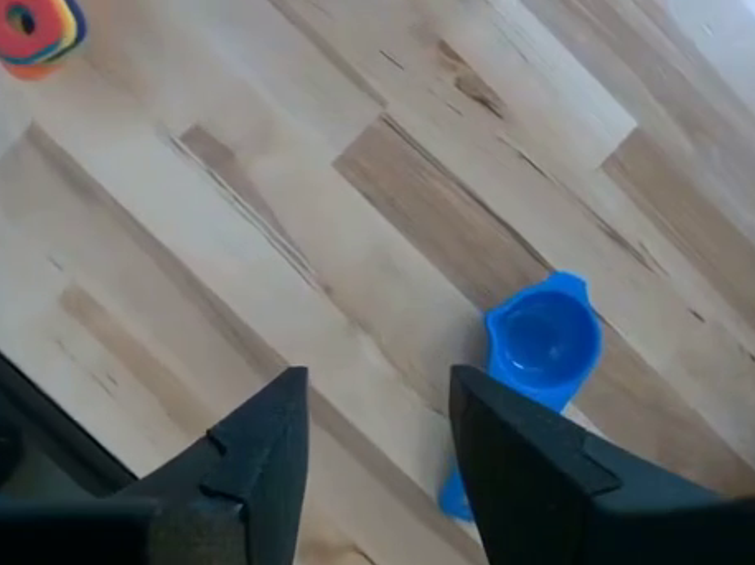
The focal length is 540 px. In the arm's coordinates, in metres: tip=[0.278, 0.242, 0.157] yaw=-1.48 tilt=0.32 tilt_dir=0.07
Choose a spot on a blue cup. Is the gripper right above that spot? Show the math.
Blue cup: at (543, 341)
Where the gripper would land: (354, 321)
Error right in the image ≈ 0.093 m
Error up in the image ≈ -0.009 m
Image right, in the arm's axes = (cos(yaw), sin(yaw)) = (cos(-1.48), sin(-1.48)) = (0.091, -0.996)
Image up, in the arm's axes = (-sin(yaw), cos(yaw)) = (0.996, 0.091)
Move = error right × image right + error up × image up = 0.093 × (0.091, -0.996) + (-0.009) × (0.996, 0.091) = (-0.001, -0.093) m
Target = tip + move = (0.278, 0.242) + (-0.001, -0.093) = (0.277, 0.149) m
Distance to move = √((-0.001)² + (-0.093)²) = 0.093 m
Lined up (within 0.02 m)? 0.093 ≥ 0.02, so no
